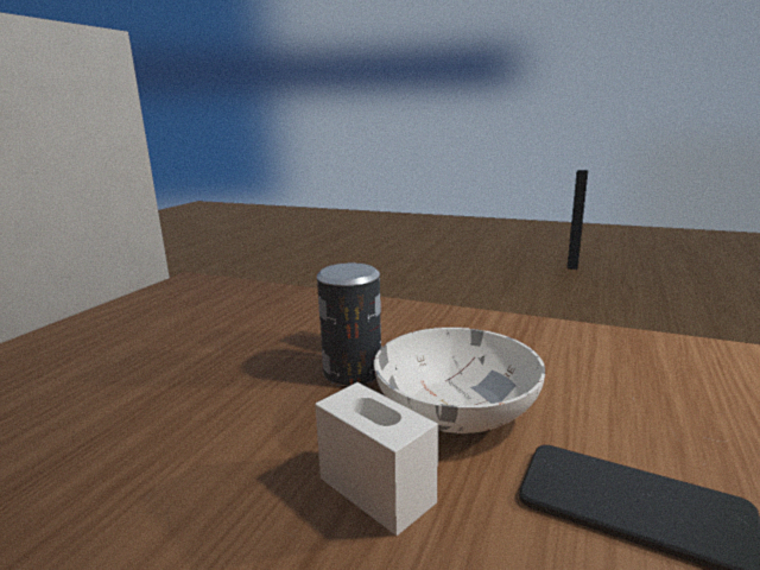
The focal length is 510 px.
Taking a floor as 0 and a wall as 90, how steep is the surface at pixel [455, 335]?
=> 79 degrees
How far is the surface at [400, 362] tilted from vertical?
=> 33 degrees
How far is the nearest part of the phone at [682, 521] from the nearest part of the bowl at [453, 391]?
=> 3 cm
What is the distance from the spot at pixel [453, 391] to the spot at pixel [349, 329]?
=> 12 cm
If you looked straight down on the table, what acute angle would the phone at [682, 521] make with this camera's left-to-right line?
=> 29 degrees
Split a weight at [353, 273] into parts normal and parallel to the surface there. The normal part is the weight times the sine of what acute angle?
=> 89 degrees
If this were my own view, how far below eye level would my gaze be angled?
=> 19 degrees
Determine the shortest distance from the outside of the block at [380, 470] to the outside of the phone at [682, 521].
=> 6 cm
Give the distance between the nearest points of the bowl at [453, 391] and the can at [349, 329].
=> 2 cm
